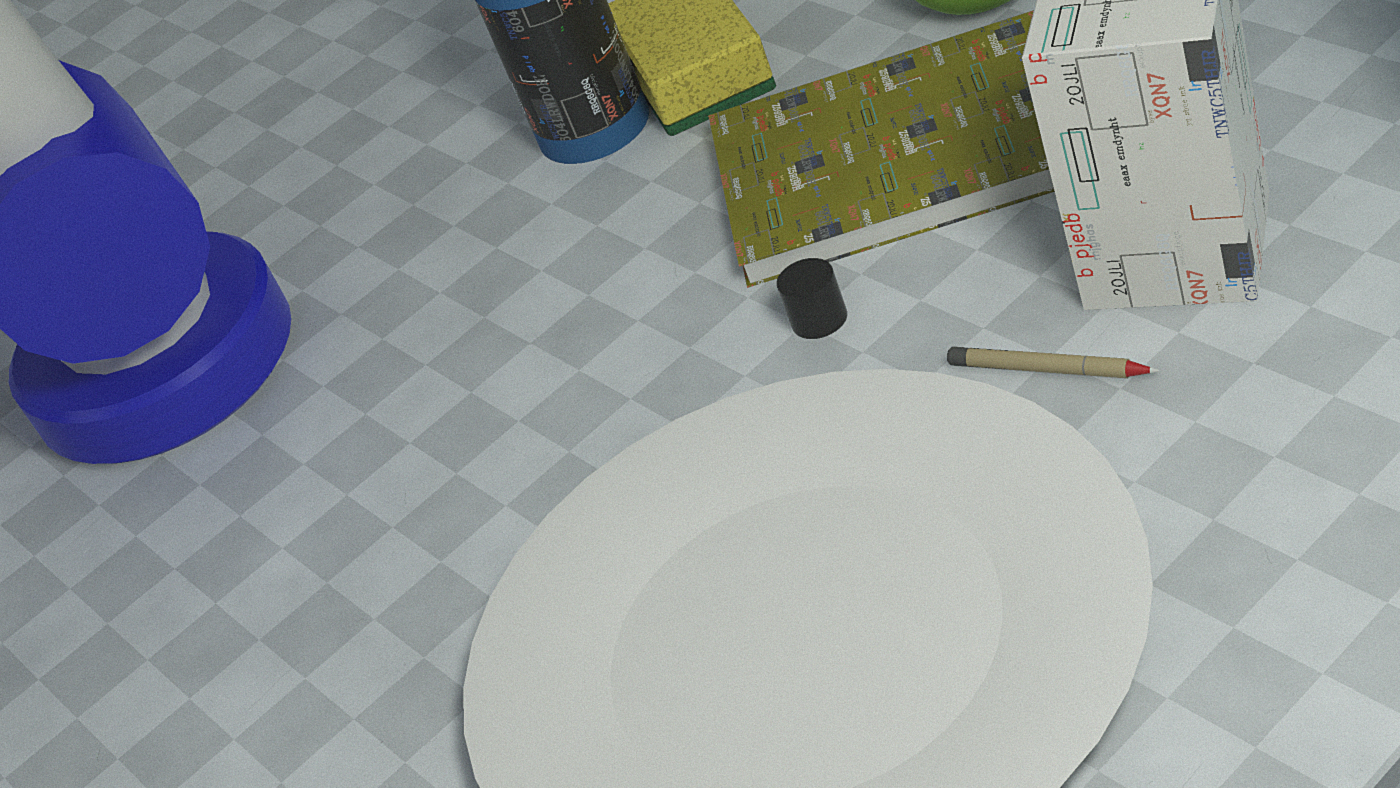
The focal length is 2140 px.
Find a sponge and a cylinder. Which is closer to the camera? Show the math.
Sponge: at (692, 57), depth: about 104.7 cm
Cylinder: at (812, 298), depth: about 90.2 cm
Comparison: 90.2 < 104.7
Closer: cylinder
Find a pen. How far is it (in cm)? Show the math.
Position in the image: (1046, 362)
Opposite edges: (947, 356), (1158, 370)
Size in the image = sqrt((1158 - 947)^2 + (370 - 356)^2) = 211 px
Physical size: about 8.7 cm
Depth = focal length * physical size / size in the image = 2140 * 8.7 / 211 = 88.2 cm
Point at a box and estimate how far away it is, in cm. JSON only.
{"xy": [1151, 148], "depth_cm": 81.1}
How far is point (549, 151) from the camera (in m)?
1.074
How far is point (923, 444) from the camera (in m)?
0.836
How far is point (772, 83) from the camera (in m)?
1.061
